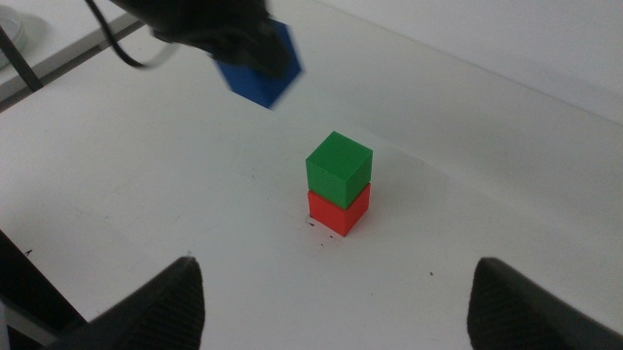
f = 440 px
less depth (pixel column 147, row 96 vs pixel column 320, row 200): pixel column 320, row 200
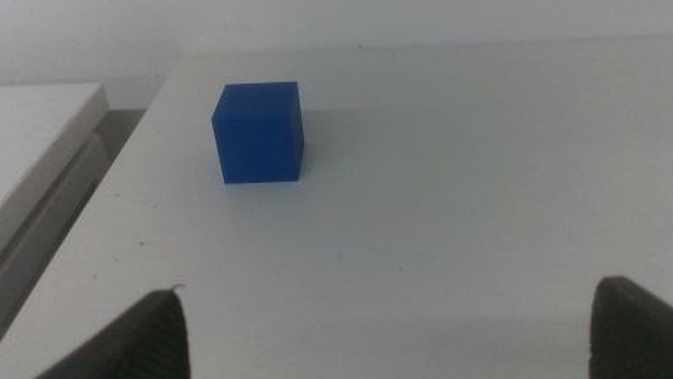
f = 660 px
less depth (pixel column 455, row 49 vs pixel column 136, row 344): pixel column 136, row 344
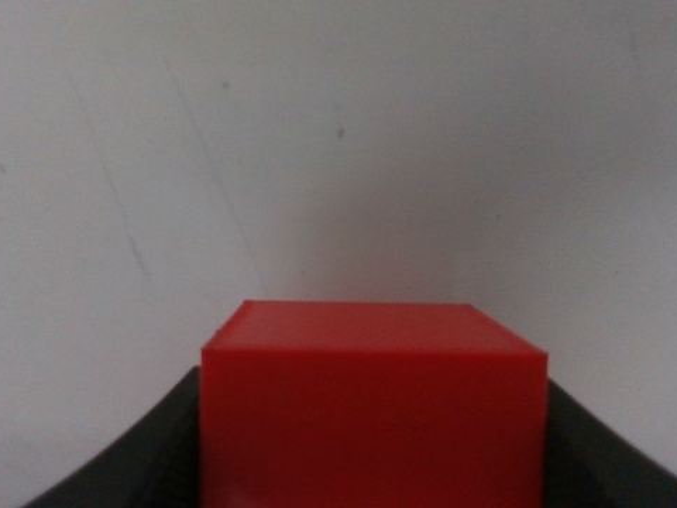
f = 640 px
less depth (pixel column 601, row 109 vs pixel column 488, row 370): pixel column 488, row 370
